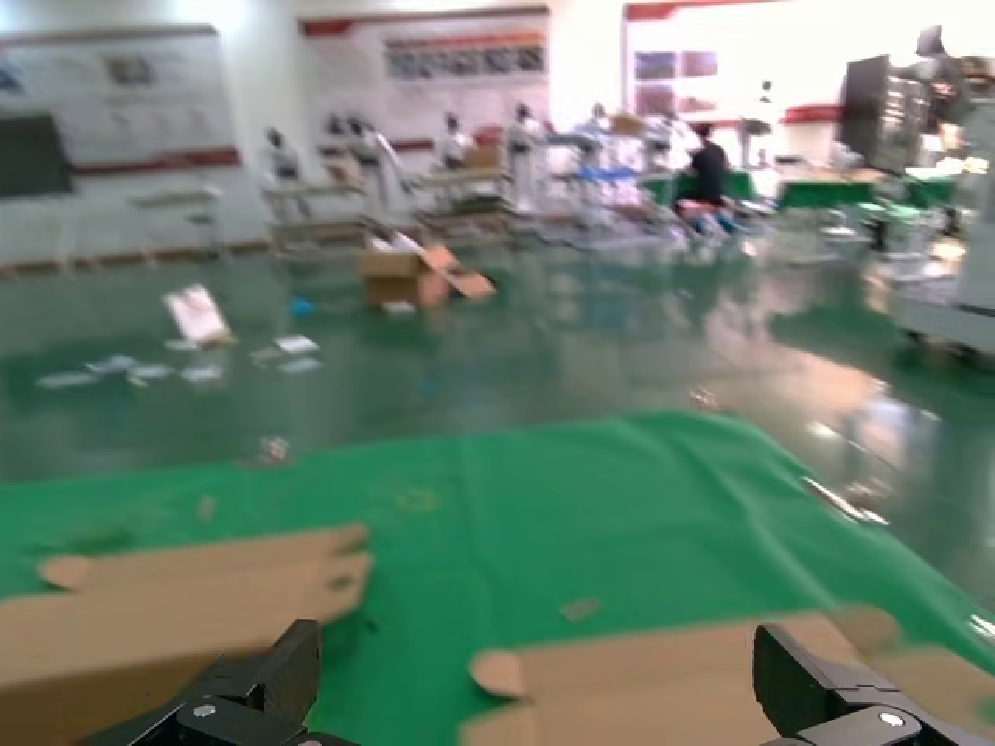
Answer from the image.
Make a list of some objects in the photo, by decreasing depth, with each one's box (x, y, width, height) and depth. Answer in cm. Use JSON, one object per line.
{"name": "open brown cardboard box", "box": [463, 145, 39, 26], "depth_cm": 638.9}
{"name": "wall poster board", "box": [623, 0, 271, 123], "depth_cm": 637.8}
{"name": "wall poster board", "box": [300, 8, 249, 138], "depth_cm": 618.1}
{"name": "open brown cardboard box", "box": [325, 159, 36, 26], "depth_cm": 612.0}
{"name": "open brown cardboard box", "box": [609, 112, 35, 25], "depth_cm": 605.1}
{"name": "wall poster board", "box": [0, 26, 238, 147], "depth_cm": 572.2}
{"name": "black monitor", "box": [0, 113, 73, 86], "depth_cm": 564.7}
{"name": "open brown cardboard box", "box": [359, 244, 135, 64], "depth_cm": 411.7}
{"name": "white paper sheet", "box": [274, 336, 45, 18], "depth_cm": 375.0}
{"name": "flattened brown cardboard box", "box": [39, 524, 329, 67], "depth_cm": 57.6}
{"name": "open brown cardboard box", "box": [0, 525, 373, 221], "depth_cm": 46.3}
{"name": "open brown cardboard box", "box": [460, 608, 535, 138], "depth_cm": 40.7}

